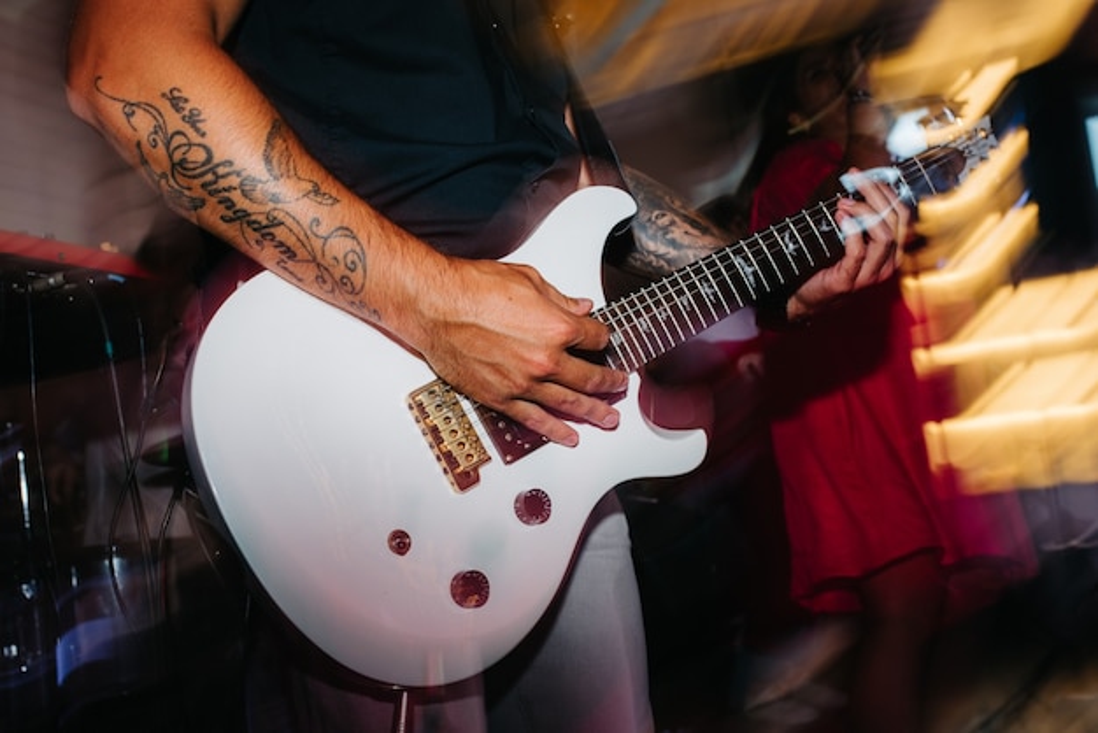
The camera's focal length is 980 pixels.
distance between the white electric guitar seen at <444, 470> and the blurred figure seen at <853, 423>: 3 ft
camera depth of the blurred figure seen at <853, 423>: 6 ft
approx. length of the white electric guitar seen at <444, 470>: 3 ft
